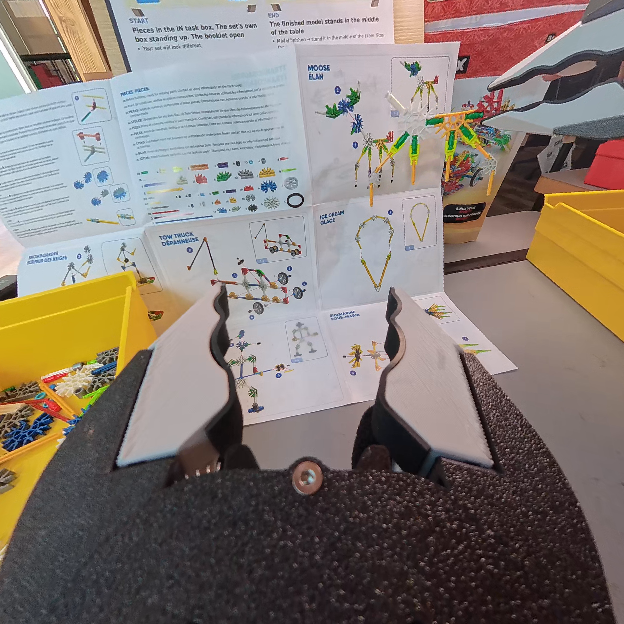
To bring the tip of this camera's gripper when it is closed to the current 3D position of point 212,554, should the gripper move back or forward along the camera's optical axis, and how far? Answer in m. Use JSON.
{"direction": "back", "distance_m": 0.110}

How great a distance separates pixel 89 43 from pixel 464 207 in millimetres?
2427

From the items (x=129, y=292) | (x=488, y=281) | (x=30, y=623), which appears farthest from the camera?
(x=488, y=281)

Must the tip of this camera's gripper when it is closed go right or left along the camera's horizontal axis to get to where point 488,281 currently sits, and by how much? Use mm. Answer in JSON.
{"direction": "right", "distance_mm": 275}

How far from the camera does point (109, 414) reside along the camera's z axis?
68 mm

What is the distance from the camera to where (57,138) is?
272 mm

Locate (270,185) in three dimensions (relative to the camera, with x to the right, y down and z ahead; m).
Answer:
(-0.046, -0.143, 0.295)

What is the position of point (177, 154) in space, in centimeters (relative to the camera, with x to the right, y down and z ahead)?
(-14.1, -16.4, 27.3)

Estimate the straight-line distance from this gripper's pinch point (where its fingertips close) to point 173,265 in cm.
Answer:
23.4

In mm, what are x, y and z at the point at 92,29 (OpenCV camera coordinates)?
(-1296, -1668, 1545)

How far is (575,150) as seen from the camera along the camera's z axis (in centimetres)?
165.7

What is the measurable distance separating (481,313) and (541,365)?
0.091 meters

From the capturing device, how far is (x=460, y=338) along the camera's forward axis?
1.070ft

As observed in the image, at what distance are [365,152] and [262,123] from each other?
4.70 inches

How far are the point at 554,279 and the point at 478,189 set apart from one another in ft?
0.595

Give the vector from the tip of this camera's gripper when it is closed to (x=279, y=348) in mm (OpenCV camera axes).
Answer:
(-41, 61, 179)

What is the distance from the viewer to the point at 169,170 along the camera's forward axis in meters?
0.276

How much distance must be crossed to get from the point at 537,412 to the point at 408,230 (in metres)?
0.247

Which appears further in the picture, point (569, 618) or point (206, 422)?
point (206, 422)

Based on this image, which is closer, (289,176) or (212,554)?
(212,554)

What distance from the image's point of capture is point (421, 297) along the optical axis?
15.24 inches

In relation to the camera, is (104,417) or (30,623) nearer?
(30,623)

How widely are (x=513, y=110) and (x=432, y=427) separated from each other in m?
0.320

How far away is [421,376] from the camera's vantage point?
80 millimetres

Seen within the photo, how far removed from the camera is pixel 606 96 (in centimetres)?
20.3

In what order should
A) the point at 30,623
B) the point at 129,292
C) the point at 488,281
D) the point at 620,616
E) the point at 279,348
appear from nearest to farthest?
the point at 30,623, the point at 620,616, the point at 129,292, the point at 279,348, the point at 488,281

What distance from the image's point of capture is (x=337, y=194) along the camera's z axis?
31.6 cm
